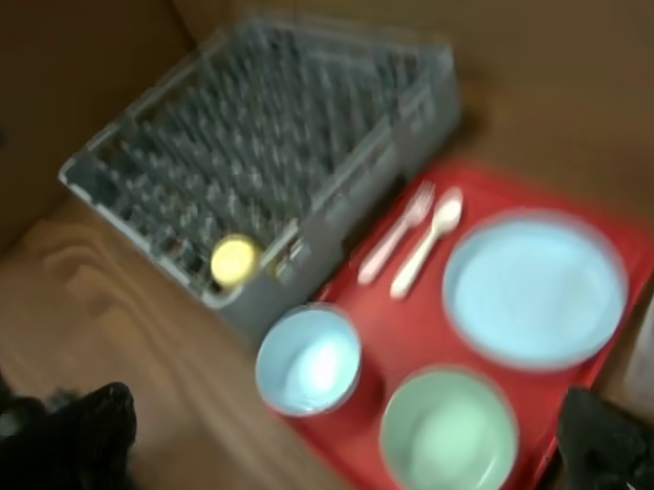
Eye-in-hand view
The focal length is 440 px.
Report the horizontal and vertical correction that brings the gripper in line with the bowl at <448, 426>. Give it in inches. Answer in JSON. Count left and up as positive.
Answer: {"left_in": -4.0, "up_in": -10.9}
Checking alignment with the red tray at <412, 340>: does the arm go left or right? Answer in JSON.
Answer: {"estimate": "right"}
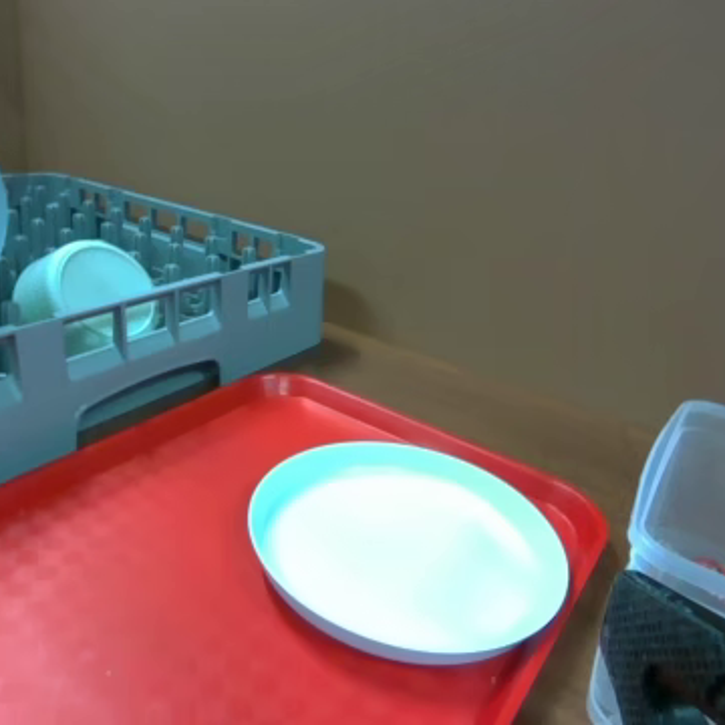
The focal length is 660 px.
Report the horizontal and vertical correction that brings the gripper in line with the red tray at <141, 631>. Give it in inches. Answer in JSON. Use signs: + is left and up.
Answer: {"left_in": 2.9, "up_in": -7.3}
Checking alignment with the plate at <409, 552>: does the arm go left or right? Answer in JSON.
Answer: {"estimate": "right"}
